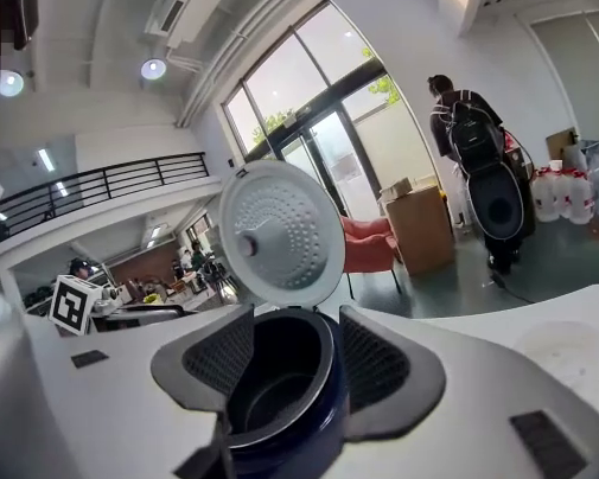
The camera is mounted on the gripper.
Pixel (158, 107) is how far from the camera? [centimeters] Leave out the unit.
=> 332.3
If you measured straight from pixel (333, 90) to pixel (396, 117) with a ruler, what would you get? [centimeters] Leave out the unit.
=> 116.4
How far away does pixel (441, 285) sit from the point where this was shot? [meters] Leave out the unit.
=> 1.371
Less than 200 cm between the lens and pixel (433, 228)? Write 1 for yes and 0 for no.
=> 1
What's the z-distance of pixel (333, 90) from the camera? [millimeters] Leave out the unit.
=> 2437
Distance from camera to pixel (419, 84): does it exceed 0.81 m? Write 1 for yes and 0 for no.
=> 1
